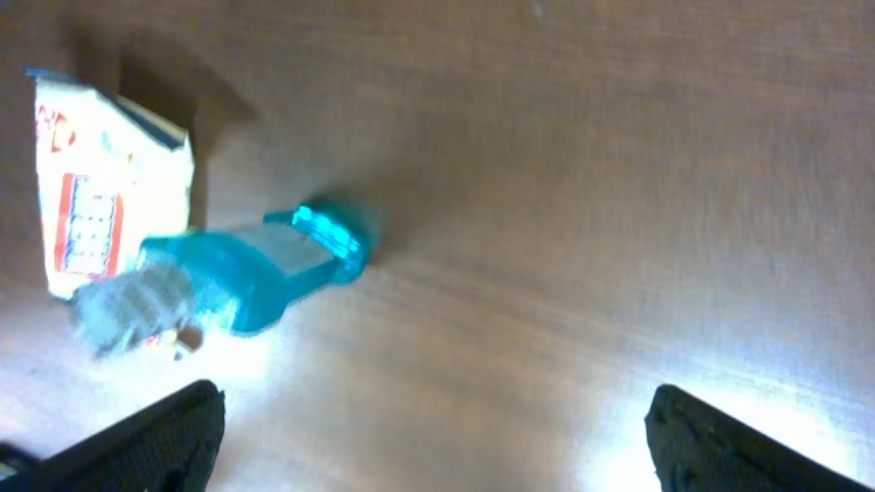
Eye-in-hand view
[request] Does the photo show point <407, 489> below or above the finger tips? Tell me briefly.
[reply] In the photo, point <407, 489> is below the finger tips.
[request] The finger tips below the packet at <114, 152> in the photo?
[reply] Yes.
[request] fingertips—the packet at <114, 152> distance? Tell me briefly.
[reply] Estimated at 34.6 cm.
